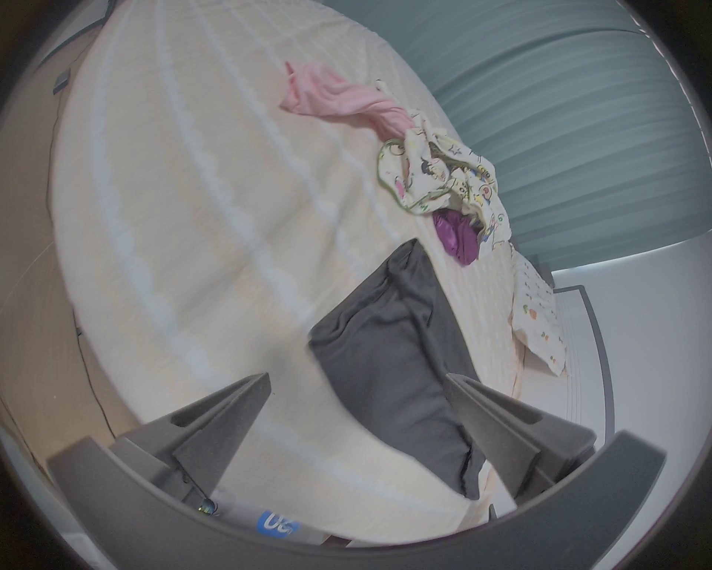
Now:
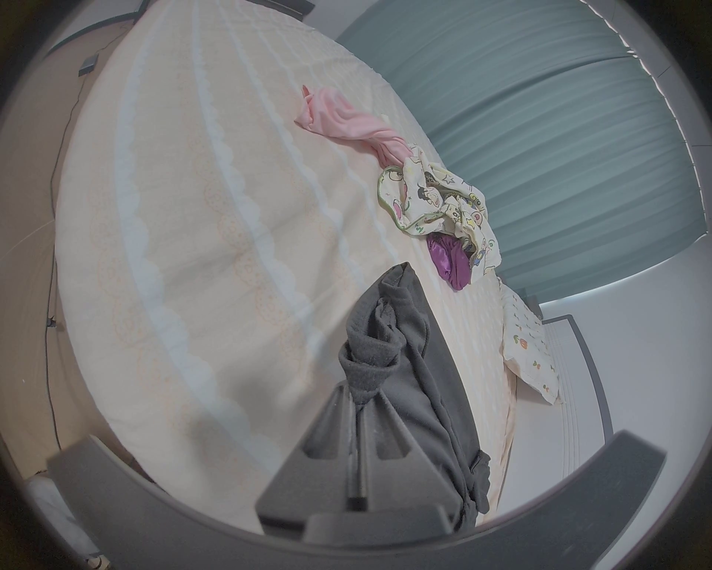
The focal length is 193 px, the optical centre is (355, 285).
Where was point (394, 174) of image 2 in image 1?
[395, 147]
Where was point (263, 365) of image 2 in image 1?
[275, 367]
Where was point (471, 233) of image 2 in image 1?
[478, 210]
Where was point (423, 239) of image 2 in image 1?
[428, 216]
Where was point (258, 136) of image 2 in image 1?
[241, 133]
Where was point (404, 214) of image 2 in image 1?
[407, 191]
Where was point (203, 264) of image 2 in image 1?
[207, 286]
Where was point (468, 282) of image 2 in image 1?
[476, 257]
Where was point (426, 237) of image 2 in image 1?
[432, 214]
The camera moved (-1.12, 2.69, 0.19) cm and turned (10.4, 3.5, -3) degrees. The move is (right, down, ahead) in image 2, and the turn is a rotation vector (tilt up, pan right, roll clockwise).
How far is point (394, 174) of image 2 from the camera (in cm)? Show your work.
In image 1: (395, 147)
Lens distortion: too large to triangulate
Depth ~ 30.1 cm
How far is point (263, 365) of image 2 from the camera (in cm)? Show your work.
In image 1: (275, 367)
Lens distortion: too large to triangulate
Depth ~ 10.6 cm
